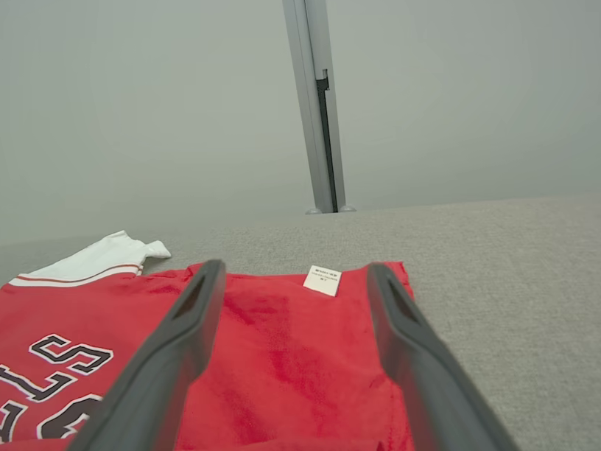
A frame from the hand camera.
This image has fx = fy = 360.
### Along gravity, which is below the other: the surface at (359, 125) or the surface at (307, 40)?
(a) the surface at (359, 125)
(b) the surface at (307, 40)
a

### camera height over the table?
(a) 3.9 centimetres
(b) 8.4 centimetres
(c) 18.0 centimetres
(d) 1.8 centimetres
c

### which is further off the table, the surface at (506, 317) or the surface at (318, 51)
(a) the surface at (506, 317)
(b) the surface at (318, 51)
b

